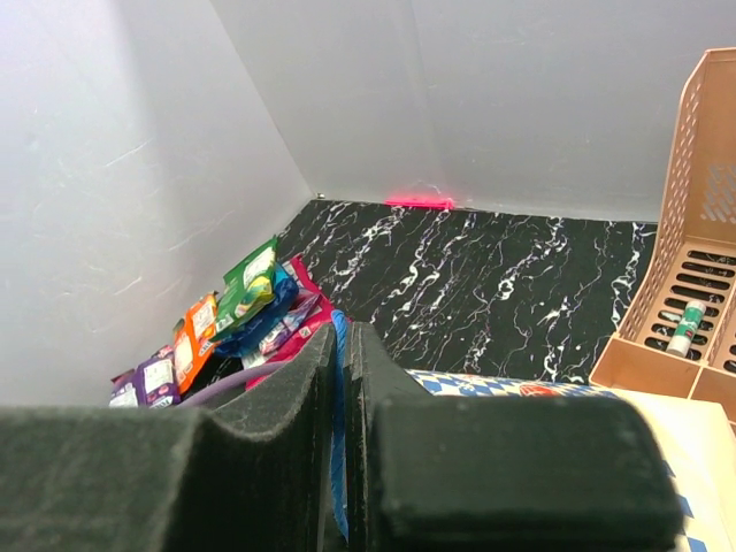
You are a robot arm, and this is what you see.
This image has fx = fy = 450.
Distance, the point at (584, 225) to the point at (239, 349) in centimeters?
It's about 59.1 centimetres.
What depth does the camera see the point at (584, 225) at in centimeters?
Somewhere near 72.9 centimetres.
Please report the distance between the lens and the point at (45, 54). Use centimeters.
About 67.3 centimetres from the camera.
What is the Euclidean distance between the point at (478, 367) and the point at (45, 54) in centimeters?
Somewhere around 78.5 centimetres.
Tell me how far into the scene the point at (436, 77) sits, measured from the camera. Use centimeters.
Depth: 73.7 centimetres.
